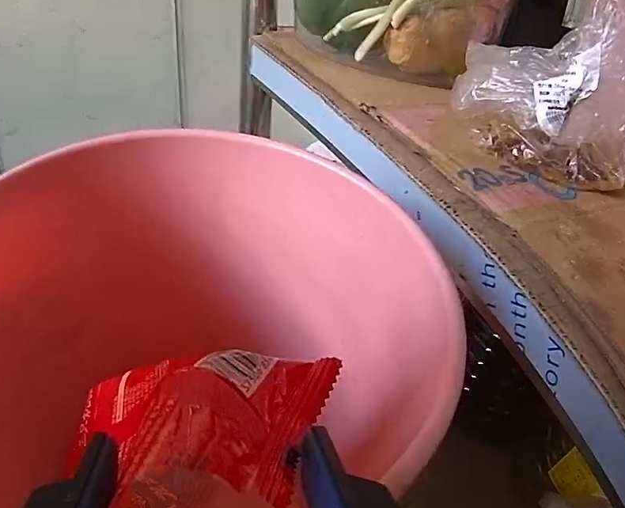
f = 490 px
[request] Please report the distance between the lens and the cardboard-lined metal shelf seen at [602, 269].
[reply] 0.205 metres.
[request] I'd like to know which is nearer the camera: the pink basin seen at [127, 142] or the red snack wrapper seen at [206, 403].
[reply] The red snack wrapper.
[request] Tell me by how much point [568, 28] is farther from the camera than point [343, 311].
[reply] 0.170 metres.
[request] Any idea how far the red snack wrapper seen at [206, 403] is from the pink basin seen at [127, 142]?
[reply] 0.173 metres.
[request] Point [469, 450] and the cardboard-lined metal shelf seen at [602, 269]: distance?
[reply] 0.420 metres.
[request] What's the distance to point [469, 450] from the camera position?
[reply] 0.551 metres.
